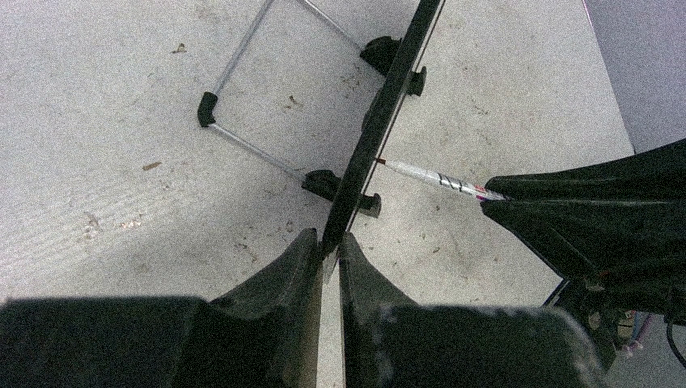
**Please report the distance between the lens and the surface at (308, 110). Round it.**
The depth is 31 cm.

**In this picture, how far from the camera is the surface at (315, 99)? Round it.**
Maybe 31 cm.

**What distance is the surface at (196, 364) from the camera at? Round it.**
Depth: 4 cm.

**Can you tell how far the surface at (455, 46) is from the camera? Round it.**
41 cm from the camera.

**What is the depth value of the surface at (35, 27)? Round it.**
22 cm from the camera.

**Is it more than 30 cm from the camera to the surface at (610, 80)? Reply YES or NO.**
YES.

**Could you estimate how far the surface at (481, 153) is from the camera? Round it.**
The depth is 42 cm.

